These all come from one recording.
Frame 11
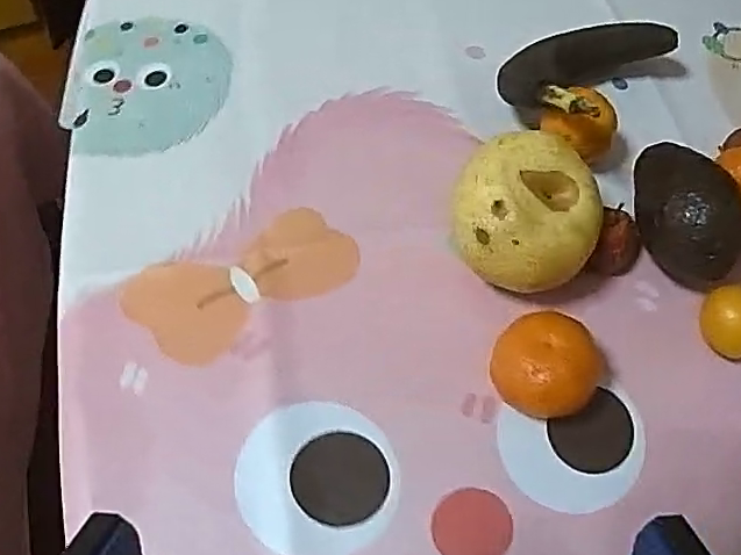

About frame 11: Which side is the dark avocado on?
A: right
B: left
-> A
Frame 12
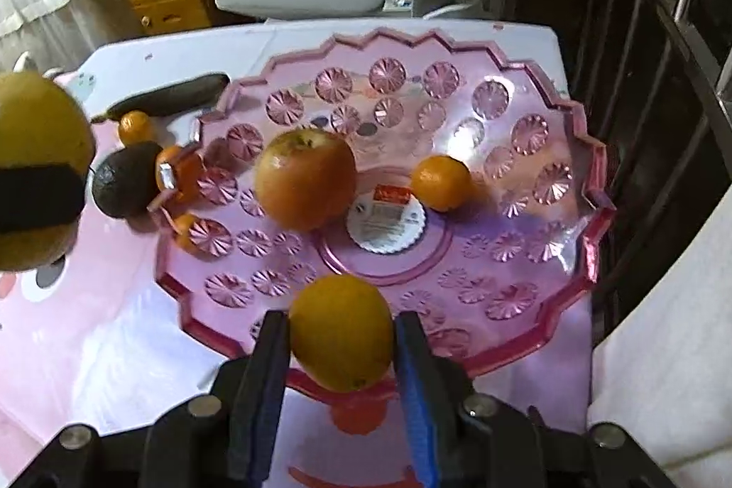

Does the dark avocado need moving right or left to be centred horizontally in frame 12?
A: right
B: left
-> A
